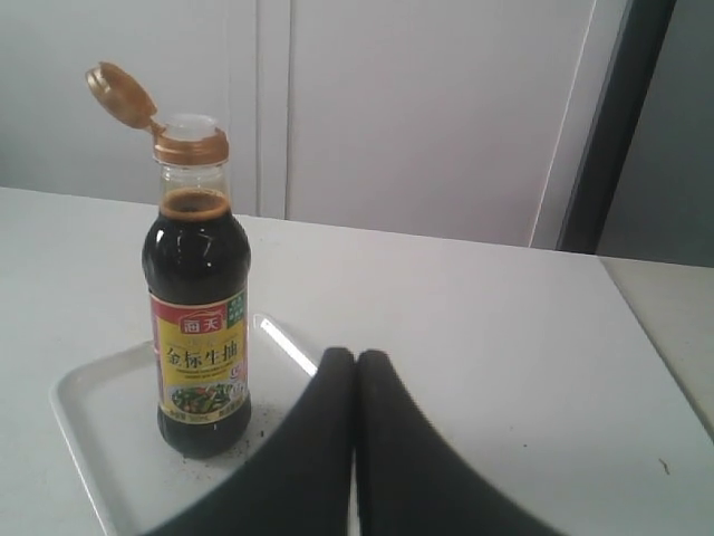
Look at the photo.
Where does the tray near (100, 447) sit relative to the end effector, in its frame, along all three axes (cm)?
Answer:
Left: 18 centimeters, down: 21 centimeters and forward: 23 centimeters.
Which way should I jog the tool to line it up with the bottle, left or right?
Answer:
Left.
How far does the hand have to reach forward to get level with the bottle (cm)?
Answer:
21 centimeters.
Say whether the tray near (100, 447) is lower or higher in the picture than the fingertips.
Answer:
Lower.
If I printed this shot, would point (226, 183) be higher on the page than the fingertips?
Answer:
Yes.
